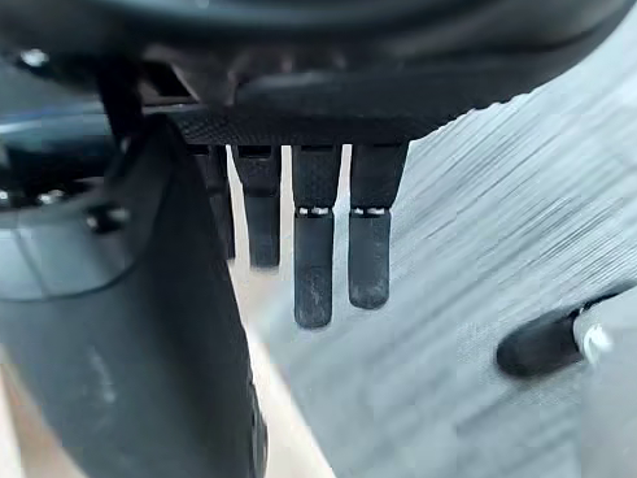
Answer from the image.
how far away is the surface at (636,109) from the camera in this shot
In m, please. About 0.52 m.
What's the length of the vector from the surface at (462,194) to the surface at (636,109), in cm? About 22 cm.
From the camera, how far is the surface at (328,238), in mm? About 152 mm.
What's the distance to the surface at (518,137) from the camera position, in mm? About 580 mm.
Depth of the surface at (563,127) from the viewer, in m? About 0.56 m.
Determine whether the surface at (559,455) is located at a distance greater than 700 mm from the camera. No.
